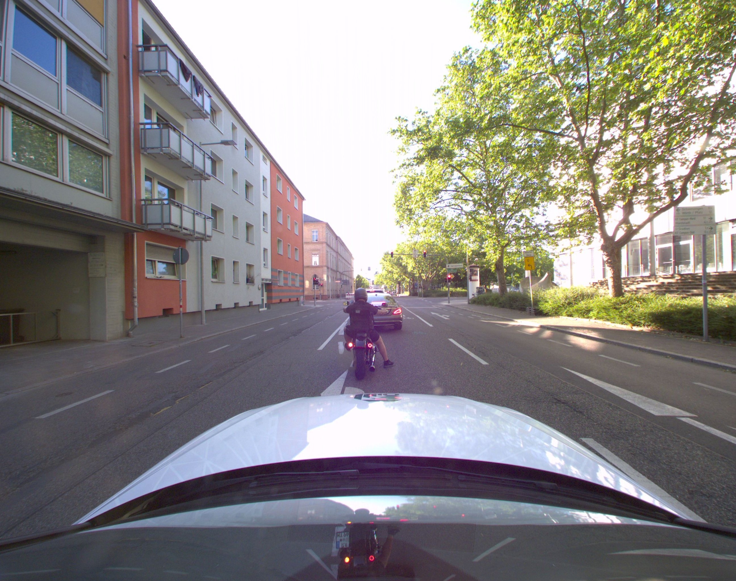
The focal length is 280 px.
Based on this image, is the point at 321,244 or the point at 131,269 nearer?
the point at 131,269

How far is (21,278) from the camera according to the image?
29.8 ft

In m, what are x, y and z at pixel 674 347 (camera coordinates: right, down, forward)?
(7.36, 1.42, 6.71)

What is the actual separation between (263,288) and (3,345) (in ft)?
46.1

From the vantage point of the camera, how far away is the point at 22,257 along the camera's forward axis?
9077 mm

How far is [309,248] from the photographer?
1920 inches

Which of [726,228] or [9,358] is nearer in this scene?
[9,358]

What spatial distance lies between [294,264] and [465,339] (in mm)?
22978

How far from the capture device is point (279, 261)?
24.1 meters

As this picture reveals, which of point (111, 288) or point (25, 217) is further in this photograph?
point (111, 288)

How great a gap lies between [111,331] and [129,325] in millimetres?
612

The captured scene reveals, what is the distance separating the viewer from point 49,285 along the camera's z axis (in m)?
9.08

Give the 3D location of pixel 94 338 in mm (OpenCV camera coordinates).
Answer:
(-8978, 1587, 8869)

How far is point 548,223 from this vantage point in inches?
702

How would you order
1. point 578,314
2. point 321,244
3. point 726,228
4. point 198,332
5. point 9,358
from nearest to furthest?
point 9,358, point 198,332, point 578,314, point 726,228, point 321,244

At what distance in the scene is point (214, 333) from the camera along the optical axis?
10780 millimetres

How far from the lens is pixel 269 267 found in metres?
21.9

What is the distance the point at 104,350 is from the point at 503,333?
1213 cm

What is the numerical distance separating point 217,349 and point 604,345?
10.7 m

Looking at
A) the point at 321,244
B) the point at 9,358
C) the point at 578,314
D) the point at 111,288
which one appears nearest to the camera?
the point at 9,358

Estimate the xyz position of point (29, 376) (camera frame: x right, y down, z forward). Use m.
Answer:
(-6.77, 1.71, 5.42)

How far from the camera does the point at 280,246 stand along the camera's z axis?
24.9 m

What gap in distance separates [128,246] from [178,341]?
3819 millimetres
